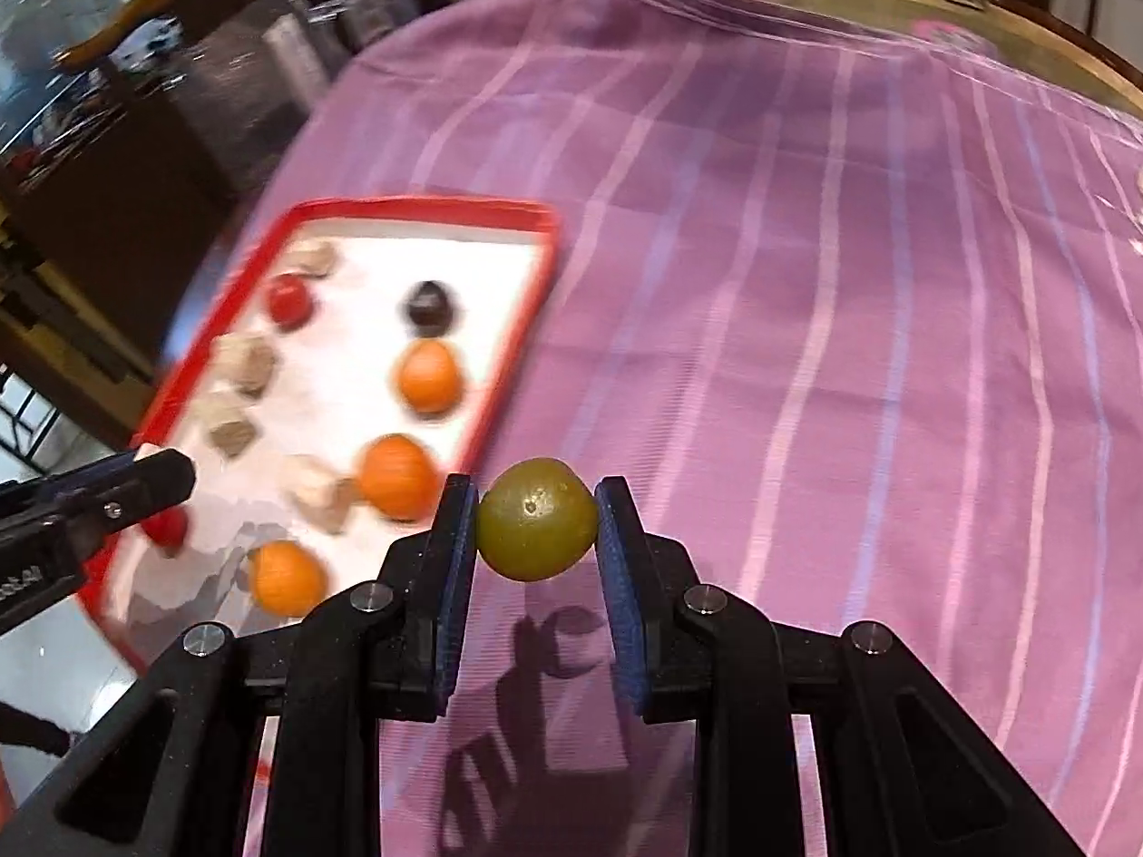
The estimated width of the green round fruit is 3 cm.
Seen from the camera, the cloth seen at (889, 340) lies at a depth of 22 cm.
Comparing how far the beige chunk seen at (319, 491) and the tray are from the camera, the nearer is the beige chunk.
